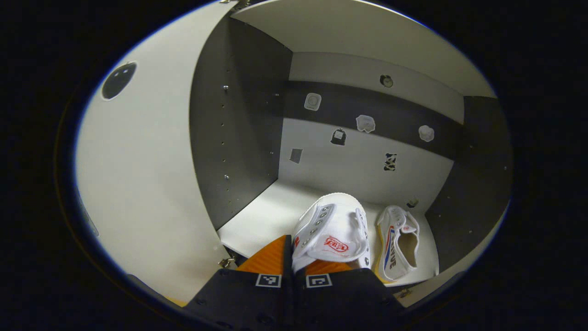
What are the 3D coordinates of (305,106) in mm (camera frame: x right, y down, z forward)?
(28, -160, 321)

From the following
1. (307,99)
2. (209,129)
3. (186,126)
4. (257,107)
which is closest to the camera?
(186,126)

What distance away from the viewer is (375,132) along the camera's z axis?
0.286 meters

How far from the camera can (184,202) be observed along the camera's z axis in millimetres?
138

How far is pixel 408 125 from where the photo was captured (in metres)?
0.245

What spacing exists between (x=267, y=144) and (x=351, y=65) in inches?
11.44

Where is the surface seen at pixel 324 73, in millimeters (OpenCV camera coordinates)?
(70, -242, 269)

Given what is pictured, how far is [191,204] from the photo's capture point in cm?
15.0

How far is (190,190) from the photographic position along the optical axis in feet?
0.477

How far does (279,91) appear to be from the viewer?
11.40 inches

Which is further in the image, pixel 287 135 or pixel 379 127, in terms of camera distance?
pixel 287 135

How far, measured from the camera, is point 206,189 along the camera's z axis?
7.46 inches

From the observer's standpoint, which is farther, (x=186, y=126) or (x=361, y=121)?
(x=361, y=121)

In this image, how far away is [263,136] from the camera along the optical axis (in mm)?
301

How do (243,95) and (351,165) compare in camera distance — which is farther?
(351,165)

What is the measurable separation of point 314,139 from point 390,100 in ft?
0.702

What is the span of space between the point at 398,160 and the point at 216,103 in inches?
15.02

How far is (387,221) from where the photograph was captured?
0.262 meters

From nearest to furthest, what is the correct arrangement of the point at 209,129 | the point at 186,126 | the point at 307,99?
the point at 186,126 < the point at 209,129 < the point at 307,99

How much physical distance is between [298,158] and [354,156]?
0.469 feet

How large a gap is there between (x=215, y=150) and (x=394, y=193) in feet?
1.374

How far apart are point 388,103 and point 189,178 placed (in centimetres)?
38.7

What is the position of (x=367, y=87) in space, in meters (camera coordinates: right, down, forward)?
(0.161, -0.198, 0.249)
